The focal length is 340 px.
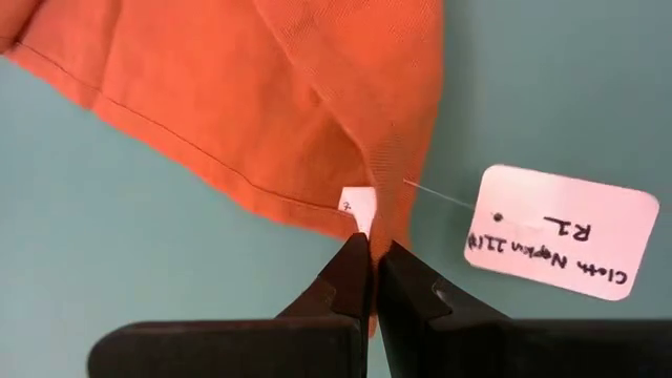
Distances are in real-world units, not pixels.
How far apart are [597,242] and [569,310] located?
0.025 m

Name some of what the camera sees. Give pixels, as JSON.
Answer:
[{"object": "white paper label", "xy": [555, 231]}]

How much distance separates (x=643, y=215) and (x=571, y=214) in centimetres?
1.9

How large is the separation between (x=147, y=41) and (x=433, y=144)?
0.481ft

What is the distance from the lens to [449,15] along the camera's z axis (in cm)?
12.4

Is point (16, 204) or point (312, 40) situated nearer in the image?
point (312, 40)

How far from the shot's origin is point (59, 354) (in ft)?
0.679

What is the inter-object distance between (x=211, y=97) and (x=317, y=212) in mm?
75

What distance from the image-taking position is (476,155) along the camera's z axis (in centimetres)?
12.2

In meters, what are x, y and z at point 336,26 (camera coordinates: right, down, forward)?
(-0.001, -0.064, 0.131)

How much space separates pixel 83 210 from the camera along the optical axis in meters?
0.194

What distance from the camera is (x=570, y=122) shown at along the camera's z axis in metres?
0.111

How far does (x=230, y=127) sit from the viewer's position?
0.513 ft

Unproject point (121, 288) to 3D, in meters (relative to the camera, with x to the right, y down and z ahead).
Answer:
(-0.120, 0.053, 0.186)

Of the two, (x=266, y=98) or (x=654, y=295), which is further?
(x=266, y=98)

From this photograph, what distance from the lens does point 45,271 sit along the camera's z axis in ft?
0.682

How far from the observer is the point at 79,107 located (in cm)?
19.2

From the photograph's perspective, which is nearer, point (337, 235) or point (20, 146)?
point (337, 235)
